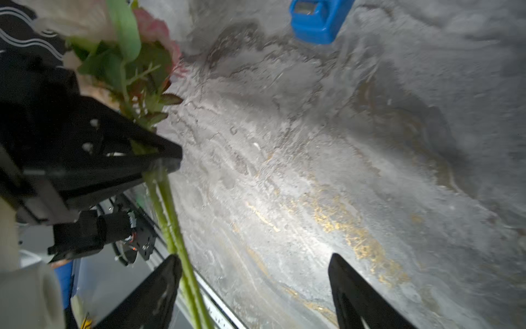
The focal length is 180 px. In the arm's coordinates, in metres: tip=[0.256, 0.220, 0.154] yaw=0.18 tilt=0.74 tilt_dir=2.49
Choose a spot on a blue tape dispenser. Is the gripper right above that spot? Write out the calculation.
Blue tape dispenser: at (318, 17)
Going straight down, the gripper lands at: (320, 213)
Offset right in the picture ≈ 0.012 m
Offset up in the picture ≈ 0.193 m
Picture right, in the arm's axes = (cos(yaw), sin(yaw)) = (cos(0.18), sin(0.18)) = (0.984, 0.179)
Picture up, in the arm's axes = (-sin(yaw), cos(yaw)) = (-0.179, 0.984)
Move = offset right · picture right + offset up · picture up = 0.012 · (0.984, 0.179) + 0.193 · (-0.179, 0.984) = (-0.023, 0.192) m
Goal = tip + move = (0.256, 0.220) + (-0.023, 0.192) = (0.233, 0.412) m
Distance to move = √((-0.023)² + 0.192²) = 0.193 m
Lined up (within 0.02 m)? 0.193 ≥ 0.02, so no
